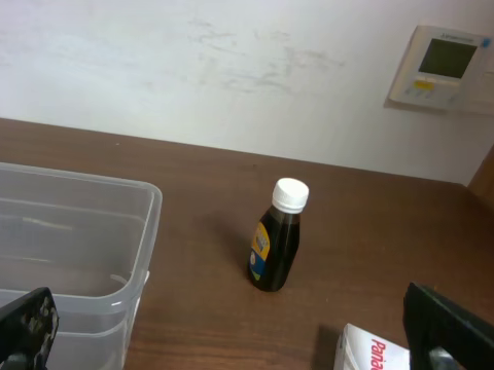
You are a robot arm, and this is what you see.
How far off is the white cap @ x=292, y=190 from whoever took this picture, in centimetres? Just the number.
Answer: 29.4
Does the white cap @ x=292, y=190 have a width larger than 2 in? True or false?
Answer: False
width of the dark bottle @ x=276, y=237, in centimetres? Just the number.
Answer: 3.9
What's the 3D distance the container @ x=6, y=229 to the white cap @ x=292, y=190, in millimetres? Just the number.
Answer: 257
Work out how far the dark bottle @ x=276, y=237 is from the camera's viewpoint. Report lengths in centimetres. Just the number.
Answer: 30.8
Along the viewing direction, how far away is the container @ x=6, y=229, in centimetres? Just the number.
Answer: 29.6
